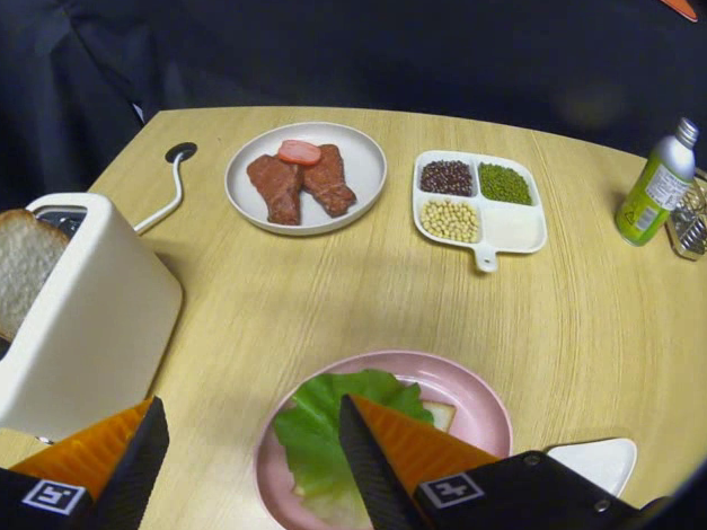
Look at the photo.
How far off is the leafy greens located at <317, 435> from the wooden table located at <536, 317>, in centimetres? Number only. 24.6
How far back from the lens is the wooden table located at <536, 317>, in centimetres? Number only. 34.4
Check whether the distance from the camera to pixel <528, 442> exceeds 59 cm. no
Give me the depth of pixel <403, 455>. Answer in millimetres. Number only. 102
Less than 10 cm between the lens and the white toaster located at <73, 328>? no
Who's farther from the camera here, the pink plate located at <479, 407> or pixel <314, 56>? pixel <314, 56>
